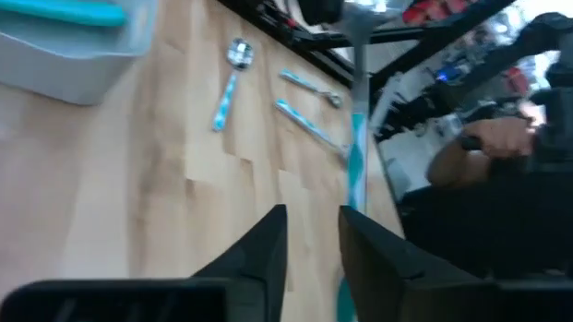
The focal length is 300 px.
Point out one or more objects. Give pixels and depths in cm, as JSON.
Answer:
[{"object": "teal handle", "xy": [73, 10], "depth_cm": 25.2}]

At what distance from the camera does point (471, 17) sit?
0.58 m

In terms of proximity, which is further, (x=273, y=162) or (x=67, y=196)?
(x=273, y=162)

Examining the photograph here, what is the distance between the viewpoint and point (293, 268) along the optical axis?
1.136 ft

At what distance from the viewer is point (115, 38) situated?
29.0 centimetres

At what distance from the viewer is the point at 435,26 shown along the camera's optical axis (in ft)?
1.95

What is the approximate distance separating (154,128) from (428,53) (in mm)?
594

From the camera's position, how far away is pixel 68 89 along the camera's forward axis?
0.23 meters

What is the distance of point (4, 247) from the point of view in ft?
0.60

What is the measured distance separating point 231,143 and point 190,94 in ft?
0.24

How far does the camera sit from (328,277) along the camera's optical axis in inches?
14.96

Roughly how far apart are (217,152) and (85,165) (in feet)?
0.44

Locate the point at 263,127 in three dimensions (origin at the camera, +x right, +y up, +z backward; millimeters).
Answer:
(-32, 46, -420)

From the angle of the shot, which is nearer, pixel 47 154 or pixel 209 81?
pixel 47 154

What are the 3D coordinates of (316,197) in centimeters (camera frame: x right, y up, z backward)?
(4.3, -5.4, -43.6)

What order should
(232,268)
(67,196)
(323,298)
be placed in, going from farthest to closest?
(323,298) → (67,196) → (232,268)

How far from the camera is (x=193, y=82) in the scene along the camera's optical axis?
36.1cm

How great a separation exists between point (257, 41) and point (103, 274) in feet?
1.37
